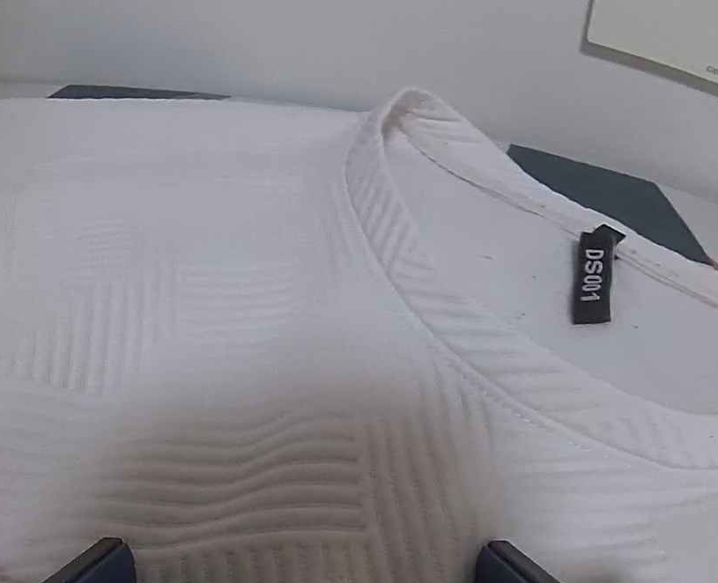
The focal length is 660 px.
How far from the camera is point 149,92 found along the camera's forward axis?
1.223 ft

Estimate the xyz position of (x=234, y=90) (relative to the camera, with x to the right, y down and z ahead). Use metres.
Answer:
(-0.070, -0.118, 0.364)

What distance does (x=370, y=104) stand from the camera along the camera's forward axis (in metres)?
0.353

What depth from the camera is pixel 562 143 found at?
33.8 cm

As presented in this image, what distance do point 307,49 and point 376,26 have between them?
41 millimetres

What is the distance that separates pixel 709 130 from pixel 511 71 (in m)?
0.109

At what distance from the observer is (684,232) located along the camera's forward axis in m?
0.299

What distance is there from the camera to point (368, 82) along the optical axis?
1.131 feet

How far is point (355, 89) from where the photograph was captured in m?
0.349

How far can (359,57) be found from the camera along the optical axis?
0.336 metres

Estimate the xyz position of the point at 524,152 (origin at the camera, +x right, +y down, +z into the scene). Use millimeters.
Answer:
(88, -76, 338)

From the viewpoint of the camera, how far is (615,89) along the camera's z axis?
30.9 centimetres

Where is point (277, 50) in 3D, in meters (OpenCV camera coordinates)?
(-0.043, -0.134, 0.344)

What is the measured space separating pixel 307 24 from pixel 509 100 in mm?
112

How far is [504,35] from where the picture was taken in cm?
30.9
